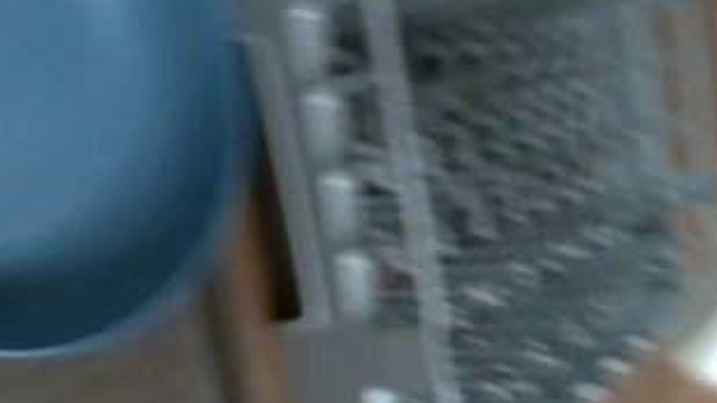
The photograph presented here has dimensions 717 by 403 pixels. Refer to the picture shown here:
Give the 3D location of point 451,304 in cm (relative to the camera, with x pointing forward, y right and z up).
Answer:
(51.6, 6.2, -7.1)

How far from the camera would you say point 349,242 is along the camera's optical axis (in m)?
0.370

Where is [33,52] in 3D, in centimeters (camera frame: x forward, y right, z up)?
(31.0, -13.5, 6.2)

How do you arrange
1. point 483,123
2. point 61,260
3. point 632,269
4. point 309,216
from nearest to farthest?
point 61,260
point 309,216
point 483,123
point 632,269

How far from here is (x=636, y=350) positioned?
2.053 feet

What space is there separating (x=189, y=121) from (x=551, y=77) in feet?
1.312

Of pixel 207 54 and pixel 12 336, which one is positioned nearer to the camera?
pixel 12 336

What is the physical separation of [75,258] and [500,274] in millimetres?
338

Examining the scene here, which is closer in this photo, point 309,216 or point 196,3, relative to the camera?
point 196,3

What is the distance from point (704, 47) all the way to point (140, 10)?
0.700 m

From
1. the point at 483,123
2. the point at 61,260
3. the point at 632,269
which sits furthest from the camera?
the point at 632,269

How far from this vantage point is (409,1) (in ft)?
1.701

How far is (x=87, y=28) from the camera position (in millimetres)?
326

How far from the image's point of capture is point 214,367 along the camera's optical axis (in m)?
0.367

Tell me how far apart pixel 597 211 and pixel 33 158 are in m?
0.498

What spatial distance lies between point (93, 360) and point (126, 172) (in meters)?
0.085

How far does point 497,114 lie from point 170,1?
1.034 feet

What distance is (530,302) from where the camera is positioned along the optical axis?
574 millimetres

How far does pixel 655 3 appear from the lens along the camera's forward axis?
0.736 meters

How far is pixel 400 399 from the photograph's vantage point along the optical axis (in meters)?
0.368

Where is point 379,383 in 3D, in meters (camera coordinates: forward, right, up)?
(0.369, 0.010, -0.090)

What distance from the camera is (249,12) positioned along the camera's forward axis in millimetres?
378

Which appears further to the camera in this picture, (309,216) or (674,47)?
(674,47)
